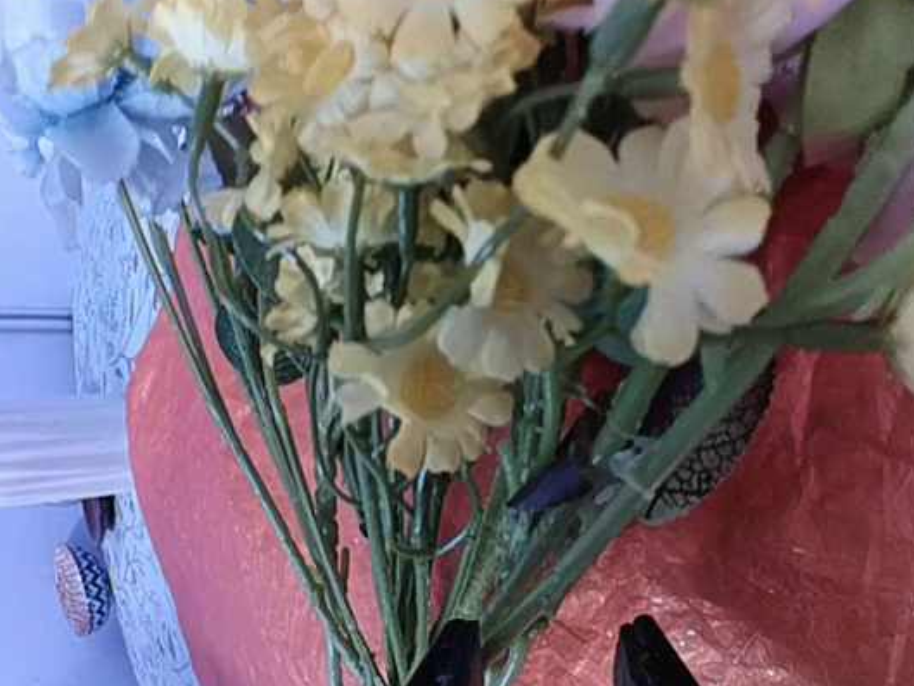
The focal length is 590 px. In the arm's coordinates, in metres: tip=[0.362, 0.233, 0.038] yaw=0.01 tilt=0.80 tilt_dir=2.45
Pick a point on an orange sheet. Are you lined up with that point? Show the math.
Orange sheet: pixel (876, 595)
Where the gripper would land if lowered vertically: (548, 642)
Offset right in the picture ≈ 0.051 m
Offset up in the picture ≈ 0.008 m
Picture right, in the arm's axes = (cos(yaw), sin(yaw)) = (cos(0.01), sin(0.01)) = (1.000, 0.010)
Picture up, in the arm's axes = (-sin(yaw), cos(yaw)) = (-0.010, 1.000)
Move = offset right × picture right + offset up × picture up = 0.051 × (1.000, 0.010) + 0.008 × (-0.010, 1.000) = (0.051, 0.009) m
Goal = tip + move = (0.362, 0.233) + (0.051, 0.009) = (0.413, 0.242) m
Length of the move = √(0.051² + 0.009²) = 0.052 m
Lined up (within 0.02 m)? 0.052 ≥ 0.02, so no
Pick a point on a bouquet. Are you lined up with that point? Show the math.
Bouquet: pixel (465, 204)
Where the gripper would land if lowered vertically: (548, 642)
Offset right in the picture ≈ 0.015 m (measured parallel to the ground, though from here the point appears left of the landing spot)
Offset up in the picture ≈ 0.067 m
Picture right, in the arm's axes = (cos(yaw), sin(yaw)) = (cos(0.01), sin(0.01)) = (1.000, 0.010)
Picture up, in the arm's axes = (-sin(yaw), cos(yaw)) = (-0.010, 1.000)
Move = offset right × picture right + offset up × picture up = 0.015 × (1.000, 0.010) + 0.067 × (-0.010, 1.000) = (0.014, 0.067) m
Goal = tip + move = (0.362, 0.233) + (0.014, 0.067) = (0.376, 0.300) m
Length of the move = √(0.014² + 0.067²) = 0.068 m
Lined up (within 0.02 m)? 0.068 ≥ 0.02, so no
